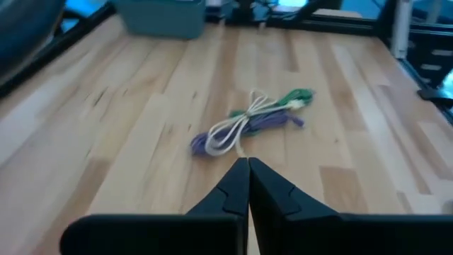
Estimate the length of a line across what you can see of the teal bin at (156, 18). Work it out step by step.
Physical size ≈ 18.8 cm
Edges: (122, 19), (204, 19)
Size in the image = 204 − 122 = 82 px
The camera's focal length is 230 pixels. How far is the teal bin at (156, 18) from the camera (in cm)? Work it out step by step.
Distance = focal length × physical size / size in the image = 230 × 18.8 / 82 = 52.7 cm
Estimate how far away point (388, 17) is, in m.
0.571
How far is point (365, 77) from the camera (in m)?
0.467
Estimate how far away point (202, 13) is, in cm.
54.3
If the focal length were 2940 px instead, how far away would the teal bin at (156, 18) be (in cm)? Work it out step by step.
Distance = focal length × physical size / size in the image = 2940 × 18.8 / 82 = 674.0 cm
